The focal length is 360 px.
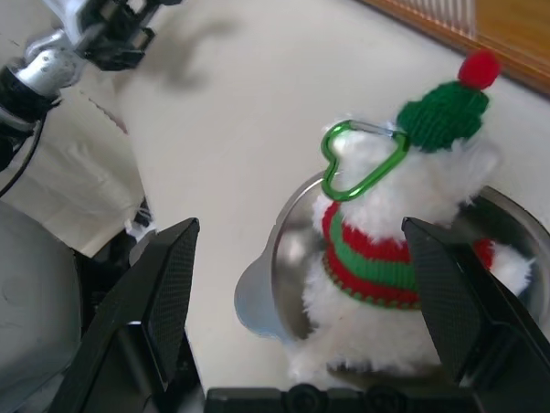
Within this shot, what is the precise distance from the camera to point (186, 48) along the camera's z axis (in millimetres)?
477

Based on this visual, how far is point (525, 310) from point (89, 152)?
1.198 m

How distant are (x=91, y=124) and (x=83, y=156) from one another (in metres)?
0.115

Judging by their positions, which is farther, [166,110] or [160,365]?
[166,110]

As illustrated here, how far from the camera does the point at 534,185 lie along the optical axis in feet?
0.680

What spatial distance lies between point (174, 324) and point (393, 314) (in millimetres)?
114

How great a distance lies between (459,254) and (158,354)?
0.070 m

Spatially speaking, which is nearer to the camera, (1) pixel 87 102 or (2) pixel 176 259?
(2) pixel 176 259

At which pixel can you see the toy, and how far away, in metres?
(394, 257), 0.152 metres

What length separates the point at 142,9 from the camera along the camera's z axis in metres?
0.366

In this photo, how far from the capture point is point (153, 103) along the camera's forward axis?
45.9cm

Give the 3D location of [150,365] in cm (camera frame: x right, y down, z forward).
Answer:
(-2.5, 3.2, 7.0)

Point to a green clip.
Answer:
(363, 160)

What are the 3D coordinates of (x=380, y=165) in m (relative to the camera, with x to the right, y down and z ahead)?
(0.042, -0.016, 0.143)

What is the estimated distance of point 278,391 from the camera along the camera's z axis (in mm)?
63

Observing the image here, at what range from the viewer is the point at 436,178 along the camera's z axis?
14.1 centimetres

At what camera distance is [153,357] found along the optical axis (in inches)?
2.75

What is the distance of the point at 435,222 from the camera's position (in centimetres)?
14.5

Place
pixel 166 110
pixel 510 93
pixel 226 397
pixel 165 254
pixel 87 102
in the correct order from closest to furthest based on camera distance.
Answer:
1. pixel 226 397
2. pixel 165 254
3. pixel 510 93
4. pixel 166 110
5. pixel 87 102
